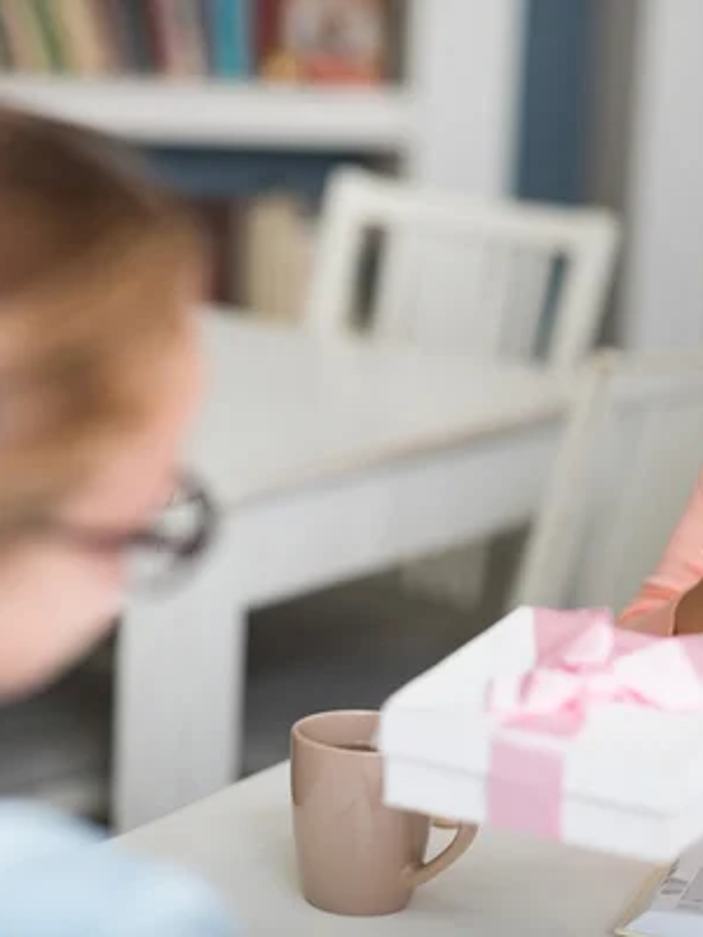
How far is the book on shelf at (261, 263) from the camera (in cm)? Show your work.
Endpoints: (275, 190), (275, 319)
Physical size: about 22.0 cm
Size in the image = 319 - 190 = 129 px
Focal length: about 2080 px
Distance from the camera = focal length * physical size / size in the image = 2080 * 22.0 / 129 = 354.7 cm
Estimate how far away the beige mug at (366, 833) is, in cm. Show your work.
Endpoints: (374, 710), (374, 915)
Physical size: about 11.3 cm
Size in the image = 915 - 710 = 205 px
Distance from the camera = focal length * physical size / size in the image = 2080 * 11.3 / 205 = 114.7 cm
